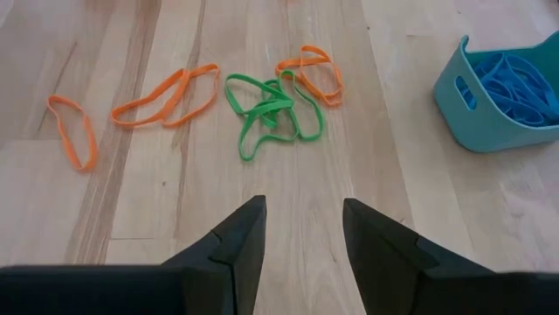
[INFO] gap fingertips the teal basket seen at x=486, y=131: 21 cm
